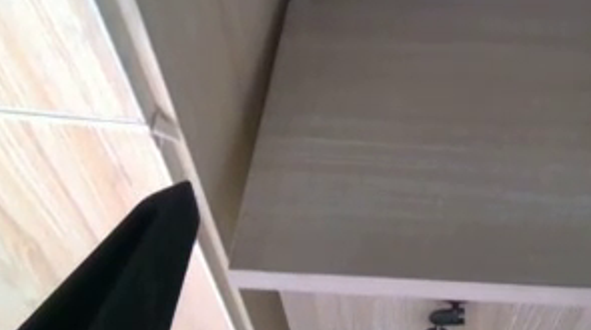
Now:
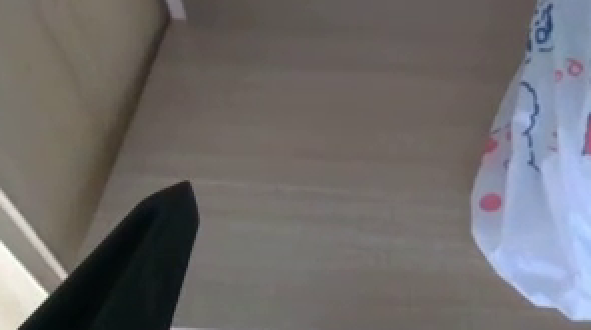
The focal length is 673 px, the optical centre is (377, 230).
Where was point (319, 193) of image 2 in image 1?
[460, 152]
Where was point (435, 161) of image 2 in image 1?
[565, 124]
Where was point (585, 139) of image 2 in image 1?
out of view
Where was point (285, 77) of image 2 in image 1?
[410, 46]
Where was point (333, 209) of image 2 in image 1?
[476, 167]
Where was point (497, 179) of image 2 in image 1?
out of view
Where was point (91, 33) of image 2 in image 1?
out of view
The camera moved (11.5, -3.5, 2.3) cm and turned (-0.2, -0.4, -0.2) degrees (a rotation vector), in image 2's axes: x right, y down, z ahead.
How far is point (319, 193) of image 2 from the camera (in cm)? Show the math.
Match in image 1: (460, 152)
Lens distortion: small
With the camera's turn undone = (460, 152) rotated by (0.2, 0.4, 0.2) degrees = (465, 150)
Parallax in x = 465 − 319 = 146 px
Pixels from centre = 465 − 377 = 88 px
Depth = (focal length × move right − pixels from centre × move ahead) ÷ parallax = (673 × 11.5 − 88 × 2.3) ÷ 146 = (7739.5 − 202.4) ÷ 146 = 7537.1 ÷ 146 = 51.6 cm
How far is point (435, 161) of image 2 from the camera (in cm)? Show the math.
Match in image 1: (565, 124)
Lens distortion: small
With the camera's turn undone = (565, 124) rotated by (0.2, 0.4, 0.2) degrees = (571, 122)
Parallax in x = 571 − 435 = 136 px
Pixels from centre = 571 − 377 = 194 px
Depth = (focal length × move right − pixels from centre × move ahead) ÷ parallax = (673 × 11.5 − 194 × 2.3) ÷ 136 = (7739.5 − 446.2) ÷ 136 = 7293.3 ÷ 136 = 53.6 cm
